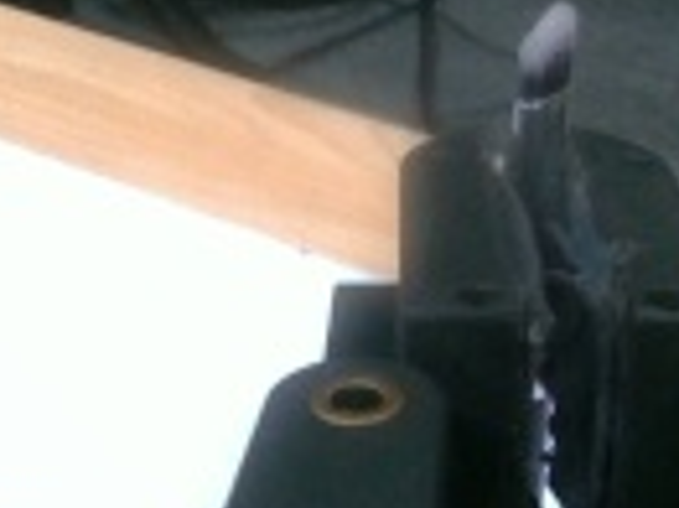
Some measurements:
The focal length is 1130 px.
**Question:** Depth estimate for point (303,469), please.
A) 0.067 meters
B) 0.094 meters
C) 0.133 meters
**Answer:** A

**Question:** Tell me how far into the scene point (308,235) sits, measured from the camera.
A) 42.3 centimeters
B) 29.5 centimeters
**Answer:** A

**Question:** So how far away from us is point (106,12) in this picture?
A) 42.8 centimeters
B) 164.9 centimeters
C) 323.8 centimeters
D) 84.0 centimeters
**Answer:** B

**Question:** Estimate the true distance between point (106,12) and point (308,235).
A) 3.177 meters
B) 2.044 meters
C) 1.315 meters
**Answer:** C

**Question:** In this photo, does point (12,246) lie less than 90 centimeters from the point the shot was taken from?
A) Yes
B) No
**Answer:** A

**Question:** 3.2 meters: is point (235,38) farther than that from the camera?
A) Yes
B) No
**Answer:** B

